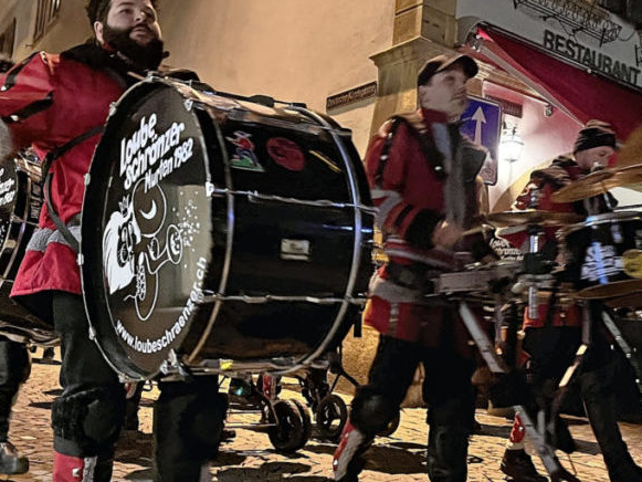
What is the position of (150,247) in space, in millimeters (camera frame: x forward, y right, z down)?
(2495, -497, 19)

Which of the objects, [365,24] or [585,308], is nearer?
[585,308]

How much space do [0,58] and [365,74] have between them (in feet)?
17.3

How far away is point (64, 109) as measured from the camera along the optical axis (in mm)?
2851

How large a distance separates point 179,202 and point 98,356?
0.62 metres

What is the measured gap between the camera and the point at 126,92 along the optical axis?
2.63 metres

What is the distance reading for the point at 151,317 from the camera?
2.43 metres

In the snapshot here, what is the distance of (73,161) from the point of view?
292 centimetres

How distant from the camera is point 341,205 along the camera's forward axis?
8.14 feet

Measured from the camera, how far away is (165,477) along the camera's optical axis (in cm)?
276

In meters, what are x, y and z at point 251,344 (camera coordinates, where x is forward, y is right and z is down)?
(2.36, -0.19, 0.29)

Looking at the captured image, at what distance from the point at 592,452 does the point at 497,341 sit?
3.36 metres

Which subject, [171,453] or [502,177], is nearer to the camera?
[171,453]

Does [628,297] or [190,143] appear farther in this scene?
[628,297]

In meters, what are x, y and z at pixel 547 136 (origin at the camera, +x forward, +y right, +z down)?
(11.27, 3.07, -1.41)

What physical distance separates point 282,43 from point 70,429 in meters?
9.46

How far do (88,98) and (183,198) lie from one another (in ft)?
2.40

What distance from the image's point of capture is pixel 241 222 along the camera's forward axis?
227cm

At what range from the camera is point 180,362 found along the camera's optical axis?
2.26 meters

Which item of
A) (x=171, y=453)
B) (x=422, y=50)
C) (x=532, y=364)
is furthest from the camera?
(x=422, y=50)

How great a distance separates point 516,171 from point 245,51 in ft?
14.3

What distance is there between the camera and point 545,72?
9306 millimetres

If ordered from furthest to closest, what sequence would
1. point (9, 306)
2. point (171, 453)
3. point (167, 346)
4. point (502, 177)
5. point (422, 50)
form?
1. point (502, 177)
2. point (422, 50)
3. point (9, 306)
4. point (171, 453)
5. point (167, 346)
